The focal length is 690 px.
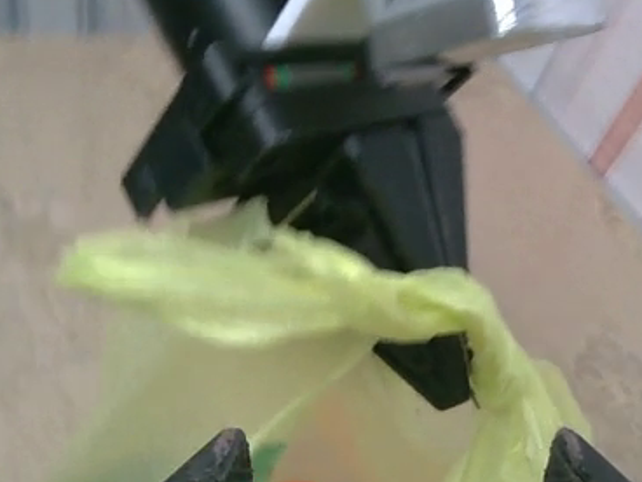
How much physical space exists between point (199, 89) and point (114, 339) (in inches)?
12.94

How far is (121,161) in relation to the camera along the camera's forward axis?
0.578m

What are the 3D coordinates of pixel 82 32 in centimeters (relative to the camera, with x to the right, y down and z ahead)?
(-25.4, -22.4, 76.6)

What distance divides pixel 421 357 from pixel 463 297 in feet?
0.164

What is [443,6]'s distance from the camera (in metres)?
0.137

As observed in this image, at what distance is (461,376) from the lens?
18.8 centimetres

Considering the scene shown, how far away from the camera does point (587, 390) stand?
1.690 feet

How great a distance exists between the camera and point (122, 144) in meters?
0.593

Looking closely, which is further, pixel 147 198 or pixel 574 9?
pixel 147 198

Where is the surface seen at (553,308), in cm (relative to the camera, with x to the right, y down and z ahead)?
(19.9, 5.7, 56.9)

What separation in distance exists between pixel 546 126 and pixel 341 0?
66.8 centimetres

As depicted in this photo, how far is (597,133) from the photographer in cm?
76.2

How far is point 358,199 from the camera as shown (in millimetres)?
179

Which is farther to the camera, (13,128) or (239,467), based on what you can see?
(13,128)

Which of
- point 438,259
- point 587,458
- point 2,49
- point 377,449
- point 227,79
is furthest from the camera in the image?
point 2,49

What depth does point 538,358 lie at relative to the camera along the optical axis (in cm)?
52.6

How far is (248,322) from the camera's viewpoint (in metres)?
0.154

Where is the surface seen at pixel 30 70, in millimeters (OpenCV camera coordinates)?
(-254, -150, 632)

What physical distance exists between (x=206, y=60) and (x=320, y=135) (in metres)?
0.031

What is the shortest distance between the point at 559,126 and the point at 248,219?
710 mm

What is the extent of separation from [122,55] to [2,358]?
0.349 metres

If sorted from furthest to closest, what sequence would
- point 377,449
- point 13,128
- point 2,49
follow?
point 2,49 → point 13,128 → point 377,449
